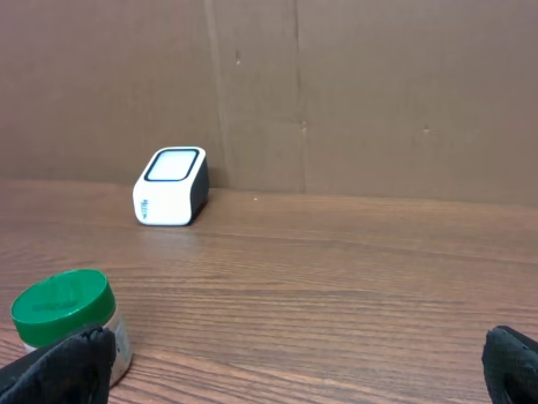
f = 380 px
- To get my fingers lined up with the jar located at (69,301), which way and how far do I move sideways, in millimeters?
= 177 left
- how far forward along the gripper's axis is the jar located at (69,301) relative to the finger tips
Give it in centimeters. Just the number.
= 15.0
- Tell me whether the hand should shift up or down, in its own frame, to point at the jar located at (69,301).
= down
